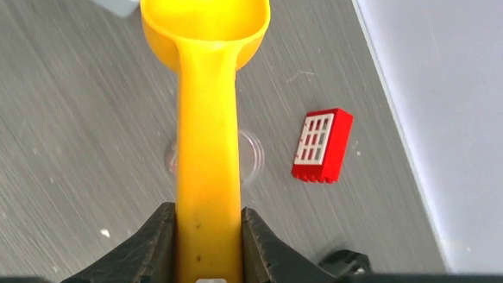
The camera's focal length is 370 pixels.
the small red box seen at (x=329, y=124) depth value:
50.7 cm.
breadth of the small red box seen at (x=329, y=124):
6.7 cm.
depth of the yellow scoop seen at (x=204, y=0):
18.8 cm.
